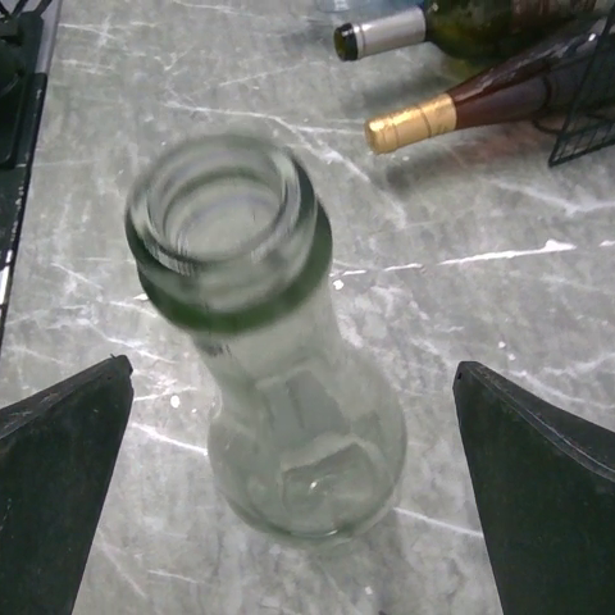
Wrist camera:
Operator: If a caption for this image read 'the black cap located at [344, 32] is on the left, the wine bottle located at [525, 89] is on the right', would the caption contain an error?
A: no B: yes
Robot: A: no
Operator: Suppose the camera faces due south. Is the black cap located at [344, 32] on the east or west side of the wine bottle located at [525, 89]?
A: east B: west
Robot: A: east
